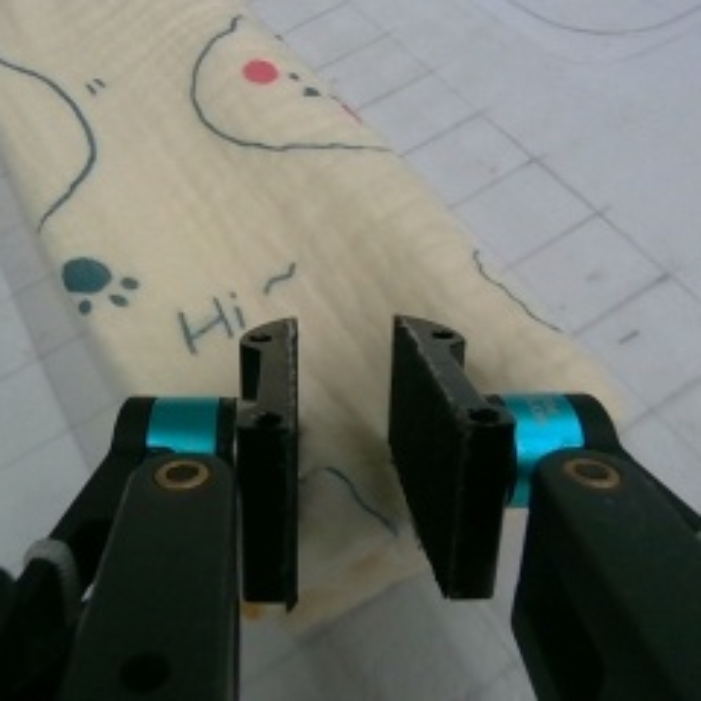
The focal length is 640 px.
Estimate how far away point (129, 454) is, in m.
0.08
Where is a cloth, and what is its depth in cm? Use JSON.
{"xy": [232, 211], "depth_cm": 13.5}
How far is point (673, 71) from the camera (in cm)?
15.3
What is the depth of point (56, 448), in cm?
12.6
